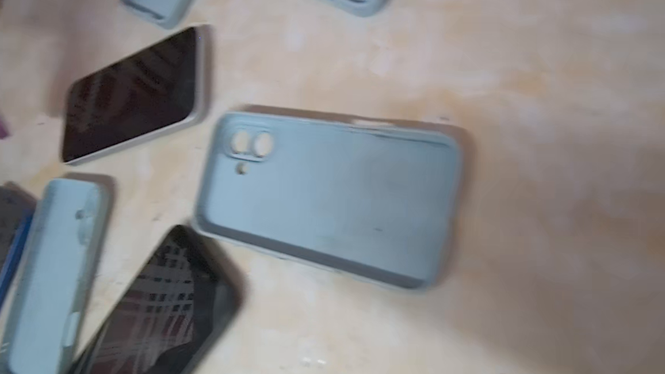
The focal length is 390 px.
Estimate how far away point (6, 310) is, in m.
0.315
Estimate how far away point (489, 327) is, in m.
0.167
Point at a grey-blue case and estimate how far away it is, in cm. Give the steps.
Position in the image: (345, 202)
Endpoints: (312, 263), (346, 121)
Apparent size = √((346 - 312)² + (263 - 121)²) = 146 px
Actual size ≈ 7.7 cm
Distance = focal length × actual size / apparent size = 390 × 7.7 / 146 = 20.6 cm
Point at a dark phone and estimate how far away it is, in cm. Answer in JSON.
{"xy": [172, 315], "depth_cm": 23.1}
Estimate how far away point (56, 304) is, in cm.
28.6
